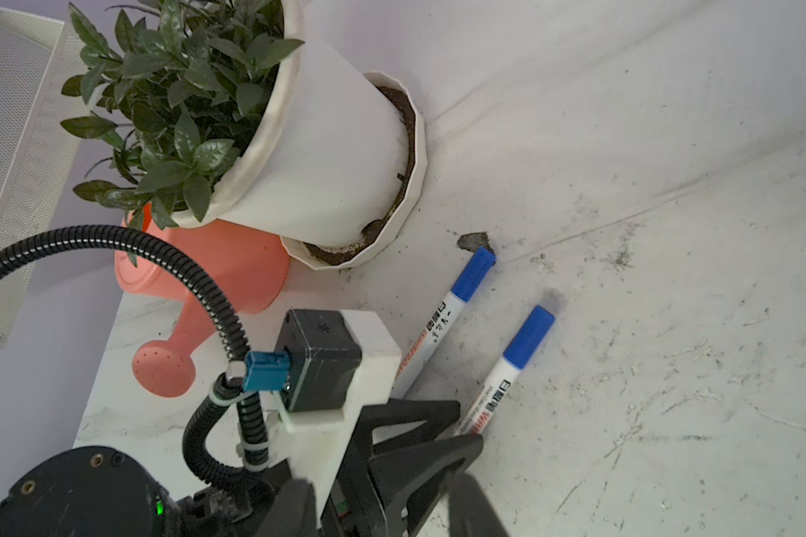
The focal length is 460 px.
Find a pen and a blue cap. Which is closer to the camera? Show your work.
Pen: at (476, 269), depth ≈ 29.7 cm
Blue cap: at (541, 320), depth ≈ 26.4 cm
Depths: 26.4 < 29.7
Closer: blue cap
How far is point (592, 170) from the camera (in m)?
0.278
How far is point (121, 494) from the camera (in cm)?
17.0
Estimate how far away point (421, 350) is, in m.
0.306
